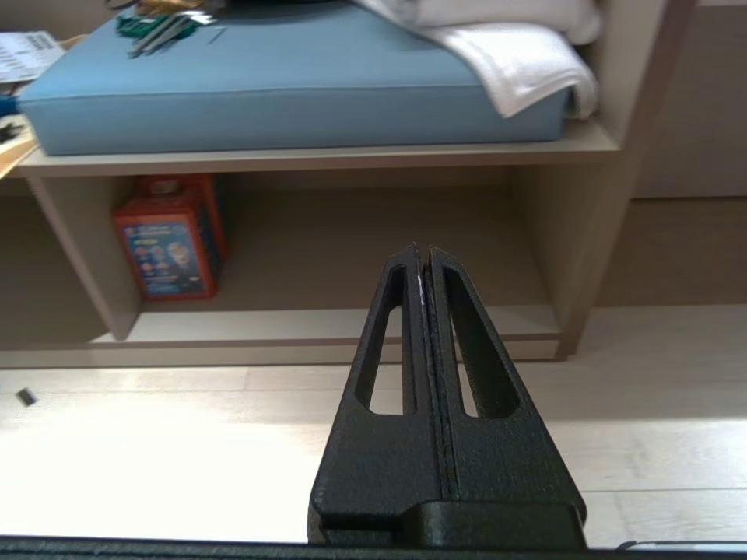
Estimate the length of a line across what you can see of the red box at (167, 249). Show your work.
Real size ~ 19.8 cm
Opposite edges: (157, 196), (177, 299)
Apparent size = sqrt((177 - 157)**2 + (299 - 196)**2) = 105 px
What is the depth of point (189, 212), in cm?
86.8
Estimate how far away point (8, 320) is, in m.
0.947
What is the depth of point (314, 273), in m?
1.026
